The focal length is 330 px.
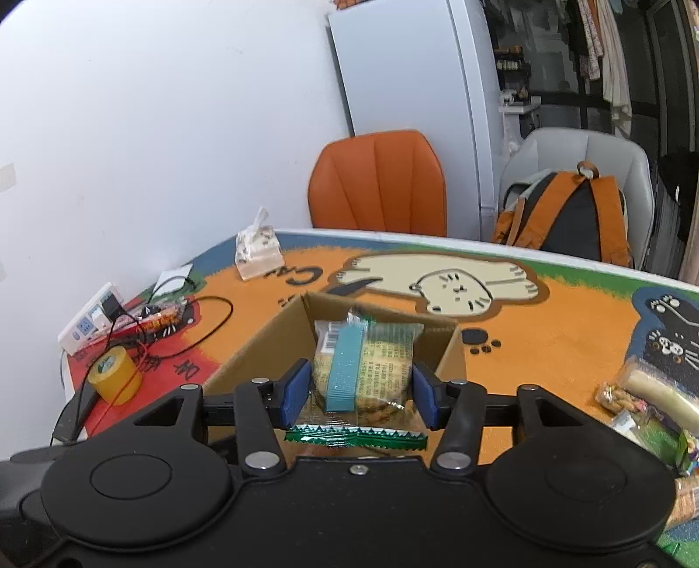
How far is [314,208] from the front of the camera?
3.687ft

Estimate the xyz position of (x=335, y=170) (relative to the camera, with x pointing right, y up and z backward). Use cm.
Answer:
(-8.2, 41.9, -111.1)

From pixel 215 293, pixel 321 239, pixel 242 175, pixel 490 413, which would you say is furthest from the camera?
pixel 242 175

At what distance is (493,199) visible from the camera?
106.3 cm

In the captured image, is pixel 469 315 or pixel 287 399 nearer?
pixel 287 399

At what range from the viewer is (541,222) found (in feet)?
2.250

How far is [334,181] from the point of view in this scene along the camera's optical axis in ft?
3.648

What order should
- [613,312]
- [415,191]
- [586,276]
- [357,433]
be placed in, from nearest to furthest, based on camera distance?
[357,433]
[613,312]
[586,276]
[415,191]

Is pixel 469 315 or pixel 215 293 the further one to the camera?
pixel 215 293

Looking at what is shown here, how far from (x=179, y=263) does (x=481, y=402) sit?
0.879 m

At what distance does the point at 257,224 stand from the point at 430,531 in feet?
2.001

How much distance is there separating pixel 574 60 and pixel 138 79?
3.110 metres

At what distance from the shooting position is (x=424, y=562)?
3.3 centimetres

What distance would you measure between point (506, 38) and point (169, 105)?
10.084 ft

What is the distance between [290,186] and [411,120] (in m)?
0.492

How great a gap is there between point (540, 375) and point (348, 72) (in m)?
1.210

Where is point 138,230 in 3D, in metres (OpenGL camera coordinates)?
(-0.551, 0.144, -0.675)

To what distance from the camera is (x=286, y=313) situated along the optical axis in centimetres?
29.5

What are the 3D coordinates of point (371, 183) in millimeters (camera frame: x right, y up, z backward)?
(45, 370, -1121)

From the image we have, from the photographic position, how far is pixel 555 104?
7.429 feet

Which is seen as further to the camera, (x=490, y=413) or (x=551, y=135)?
(x=551, y=135)

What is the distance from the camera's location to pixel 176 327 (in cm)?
51.1

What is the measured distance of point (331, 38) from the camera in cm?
102.3
